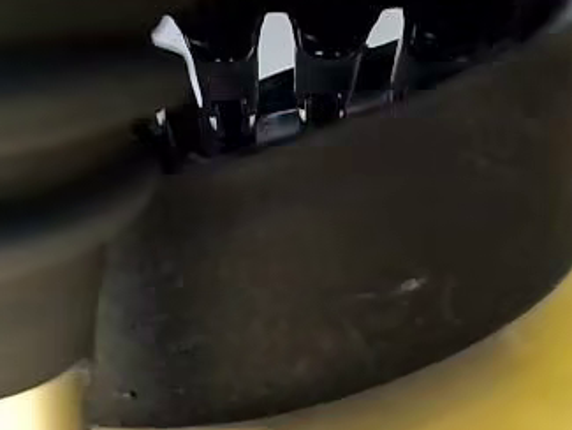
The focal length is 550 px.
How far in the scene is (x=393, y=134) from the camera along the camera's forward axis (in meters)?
0.084

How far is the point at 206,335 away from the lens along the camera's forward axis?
0.364ft

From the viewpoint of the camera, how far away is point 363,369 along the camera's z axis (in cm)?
9.1

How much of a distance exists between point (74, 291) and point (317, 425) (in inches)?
2.53

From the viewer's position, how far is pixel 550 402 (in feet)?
0.322

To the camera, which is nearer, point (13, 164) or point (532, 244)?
point (13, 164)

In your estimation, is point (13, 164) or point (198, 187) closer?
point (13, 164)

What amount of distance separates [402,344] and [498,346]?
3.8 centimetres

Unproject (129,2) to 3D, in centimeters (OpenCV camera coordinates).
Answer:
(-1.7, -2.2, 6.3)

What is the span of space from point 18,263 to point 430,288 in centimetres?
6.5

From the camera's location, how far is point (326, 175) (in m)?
0.103

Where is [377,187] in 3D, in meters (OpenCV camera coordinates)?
(0.016, -0.005, 0.099)

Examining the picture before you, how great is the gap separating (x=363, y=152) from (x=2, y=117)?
56mm

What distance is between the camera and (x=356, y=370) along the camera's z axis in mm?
91

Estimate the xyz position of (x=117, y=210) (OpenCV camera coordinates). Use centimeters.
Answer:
(-2.1, 0.0, 7.1)

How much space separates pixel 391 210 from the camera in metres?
0.099

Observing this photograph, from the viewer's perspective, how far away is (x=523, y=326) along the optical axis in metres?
0.119

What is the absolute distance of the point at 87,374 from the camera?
79mm

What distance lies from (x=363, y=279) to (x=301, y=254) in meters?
0.013

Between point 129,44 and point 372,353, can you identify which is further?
point 372,353

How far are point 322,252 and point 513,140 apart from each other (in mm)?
42
